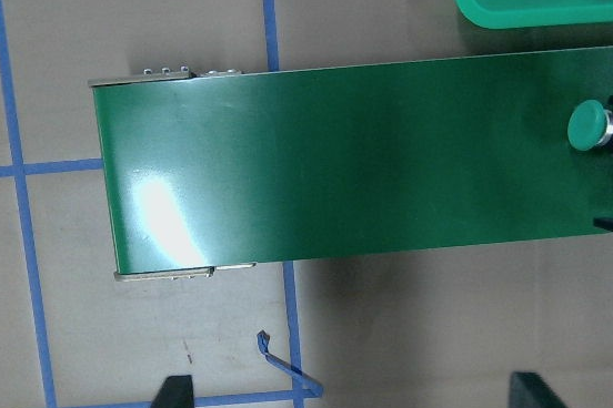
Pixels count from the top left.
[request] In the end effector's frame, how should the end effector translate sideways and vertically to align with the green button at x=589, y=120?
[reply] right by 19.3 cm; up by 8.9 cm
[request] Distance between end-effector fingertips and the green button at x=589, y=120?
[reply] 31.6 cm
